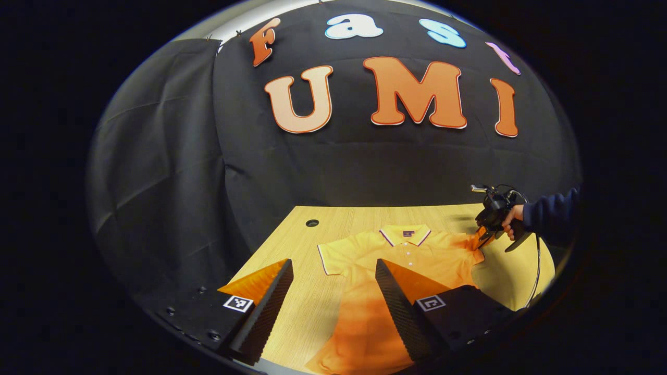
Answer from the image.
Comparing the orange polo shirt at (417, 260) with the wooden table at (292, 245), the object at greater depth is the wooden table.
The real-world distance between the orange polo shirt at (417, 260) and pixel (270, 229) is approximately 76.4 cm.
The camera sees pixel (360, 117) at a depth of 58.2 cm.
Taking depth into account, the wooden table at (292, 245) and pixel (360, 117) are 60.1 cm apart.
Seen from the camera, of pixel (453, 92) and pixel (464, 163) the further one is pixel (464, 163).
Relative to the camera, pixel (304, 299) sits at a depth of 32.9 cm.
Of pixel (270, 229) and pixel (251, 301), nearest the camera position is pixel (251, 301).
